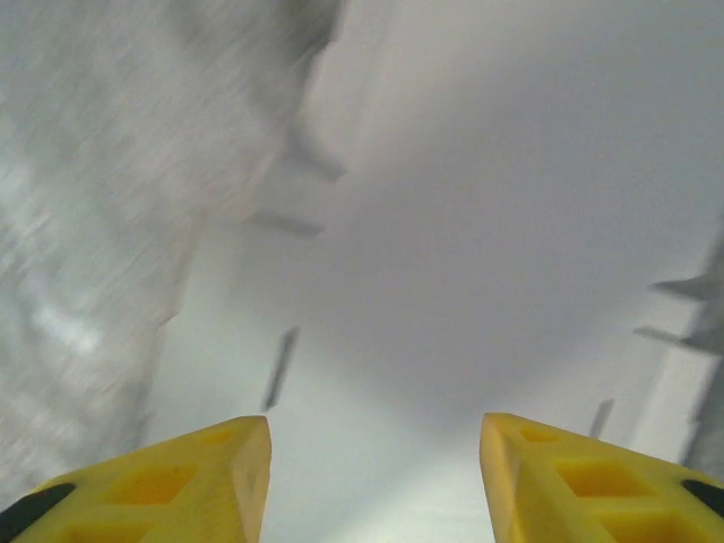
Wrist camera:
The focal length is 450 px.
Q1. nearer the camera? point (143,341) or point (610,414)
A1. point (143,341)

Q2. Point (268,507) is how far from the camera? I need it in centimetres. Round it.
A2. 22

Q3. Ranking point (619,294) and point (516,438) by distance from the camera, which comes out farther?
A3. point (619,294)

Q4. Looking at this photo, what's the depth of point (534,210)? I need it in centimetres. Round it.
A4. 22

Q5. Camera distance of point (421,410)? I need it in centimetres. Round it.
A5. 23

